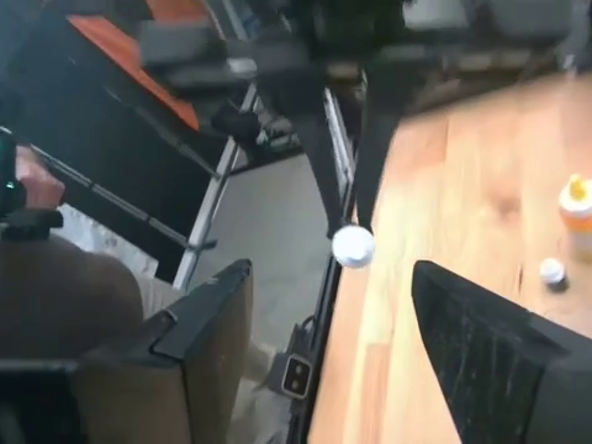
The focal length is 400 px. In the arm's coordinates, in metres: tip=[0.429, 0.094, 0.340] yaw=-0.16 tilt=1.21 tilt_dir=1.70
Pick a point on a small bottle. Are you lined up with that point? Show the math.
Small bottle: at (583, 207)
Spot straight below the gripper: below the picture
Error right in the picture: about 0.097 m
Error up in the picture: about 0.168 m
Picture right, in the arm's axes = (cos(yaw), sin(yaw)) = (cos(-0.16), sin(-0.16)) = (0.987, -0.159)
Picture up, in the arm's axes = (-sin(yaw), cos(yaw)) = (0.159, 0.987)
Move = error right * picture right + error up * picture up = 0.097 * (0.987, -0.159) + 0.168 * (0.159, 0.987) = (0.122, 0.150) m
Target = tip + move = (0.429, 0.094) + (0.122, 0.150) = (0.551, 0.244) m
Distance to move = sqrt(0.122^2 + 0.150^2) = 0.193 m
Lined up (within 0.02 m)? 0.193 >= 0.02, so no
